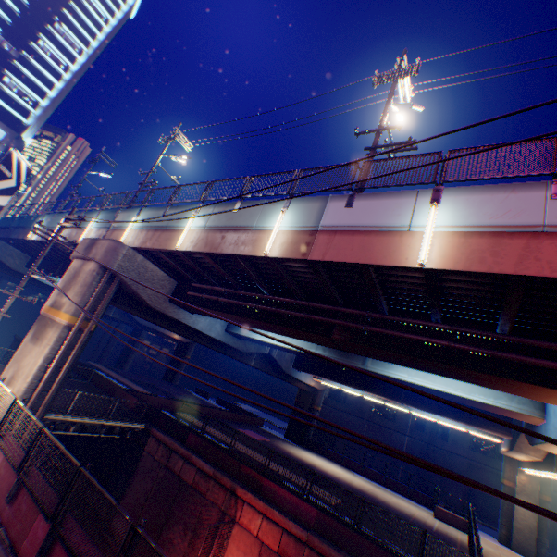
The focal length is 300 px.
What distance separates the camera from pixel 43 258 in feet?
46.6

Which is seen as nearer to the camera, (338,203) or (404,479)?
(338,203)

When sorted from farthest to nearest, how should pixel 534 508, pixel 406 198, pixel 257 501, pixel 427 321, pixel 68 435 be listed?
1. pixel 68 435
2. pixel 257 501
3. pixel 427 321
4. pixel 406 198
5. pixel 534 508

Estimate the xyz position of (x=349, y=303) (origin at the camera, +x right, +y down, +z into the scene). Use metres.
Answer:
(2.83, 1.02, 11.84)

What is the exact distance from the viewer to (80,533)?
6.47 m

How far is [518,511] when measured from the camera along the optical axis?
24646mm

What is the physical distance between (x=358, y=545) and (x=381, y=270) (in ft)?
38.6

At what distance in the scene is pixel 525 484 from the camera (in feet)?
82.6

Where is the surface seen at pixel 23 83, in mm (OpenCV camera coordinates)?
(-35411, -27035, 41558)

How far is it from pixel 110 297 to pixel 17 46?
161ft

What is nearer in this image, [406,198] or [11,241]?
[406,198]

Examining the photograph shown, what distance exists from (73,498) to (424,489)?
1802 inches

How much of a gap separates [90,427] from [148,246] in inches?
532

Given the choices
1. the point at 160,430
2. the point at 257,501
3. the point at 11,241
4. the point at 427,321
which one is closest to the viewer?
the point at 427,321

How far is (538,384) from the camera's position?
8018 mm

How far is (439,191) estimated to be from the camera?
8267 millimetres

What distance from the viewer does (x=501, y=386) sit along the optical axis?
9.34 meters

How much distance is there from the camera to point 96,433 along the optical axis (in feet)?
58.9

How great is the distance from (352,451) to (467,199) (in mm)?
44337

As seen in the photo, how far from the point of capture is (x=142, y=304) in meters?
17.4

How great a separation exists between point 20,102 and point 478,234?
5811cm

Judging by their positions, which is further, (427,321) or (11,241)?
(11,241)

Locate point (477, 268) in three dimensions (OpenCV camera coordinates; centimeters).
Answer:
(464, -22, 689)
